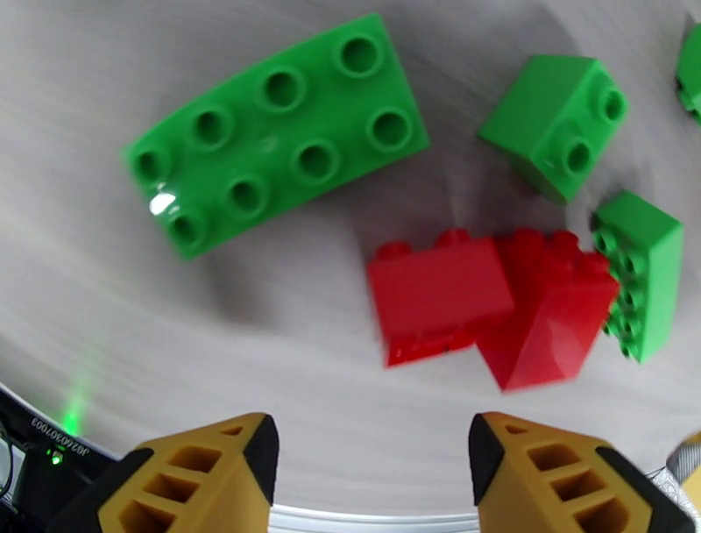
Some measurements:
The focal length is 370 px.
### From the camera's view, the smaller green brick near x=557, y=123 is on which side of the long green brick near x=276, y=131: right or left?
right

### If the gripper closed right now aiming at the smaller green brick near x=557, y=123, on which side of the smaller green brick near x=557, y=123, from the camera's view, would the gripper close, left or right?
left

